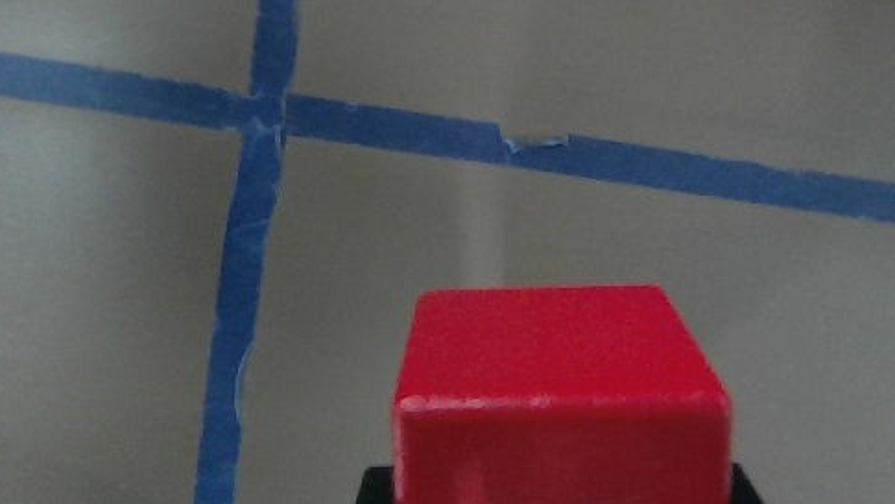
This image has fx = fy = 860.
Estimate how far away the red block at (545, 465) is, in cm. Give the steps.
Actual span ≈ 5.1 cm
Edges: (395, 465), (727, 465)
Span in pixels = 727 - 395 = 332 px
Distance = focal length · actual span / span in pixels = 860 · 5.1 / 332 = 13.2 cm
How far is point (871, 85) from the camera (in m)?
0.204
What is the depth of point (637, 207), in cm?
20.7
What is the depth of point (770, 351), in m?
0.216
